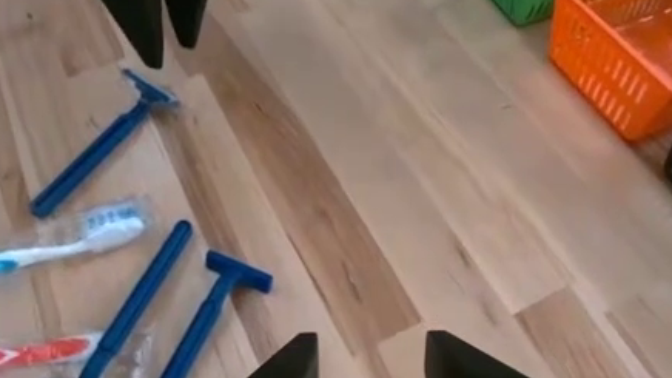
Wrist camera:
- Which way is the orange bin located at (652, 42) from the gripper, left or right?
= right
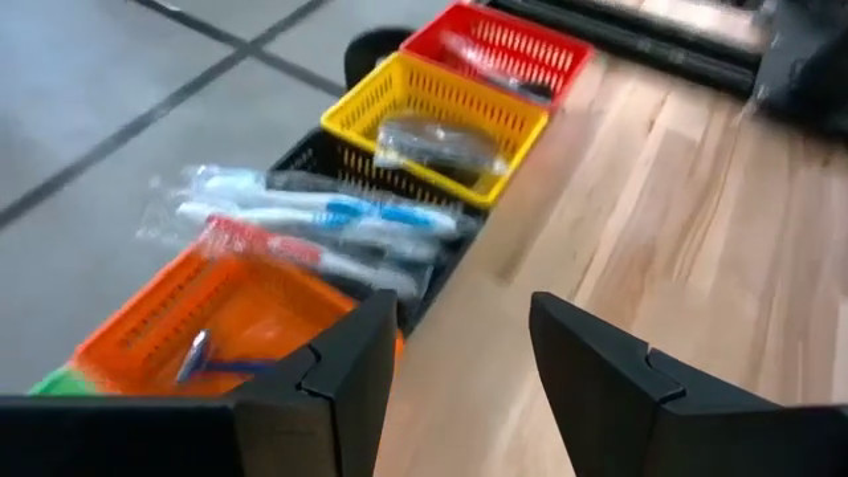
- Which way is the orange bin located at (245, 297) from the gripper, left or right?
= left
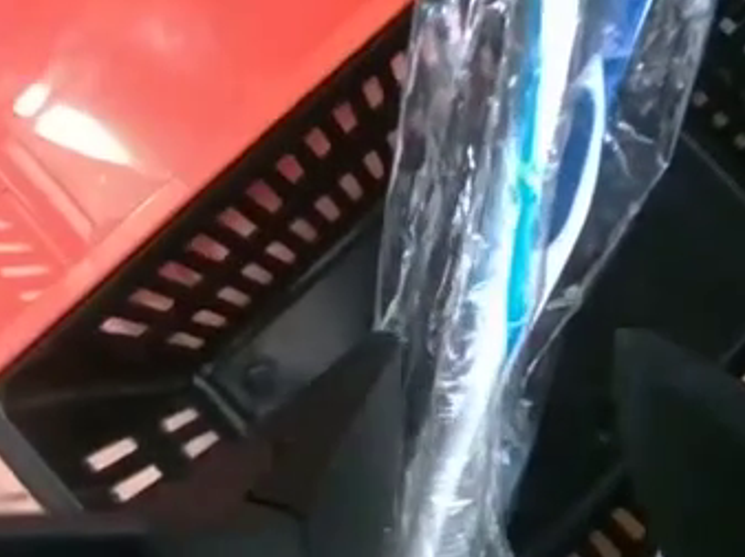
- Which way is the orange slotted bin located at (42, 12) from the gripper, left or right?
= left
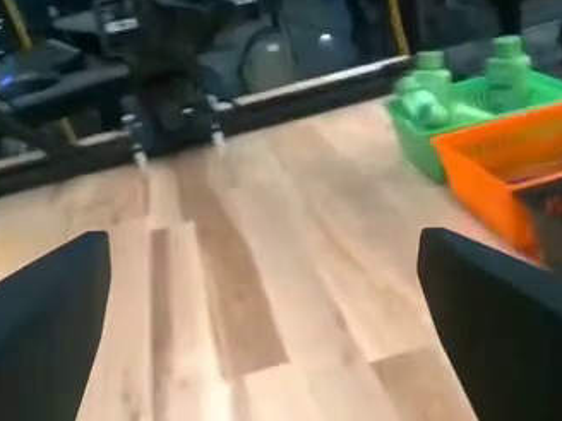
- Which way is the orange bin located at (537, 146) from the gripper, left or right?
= right
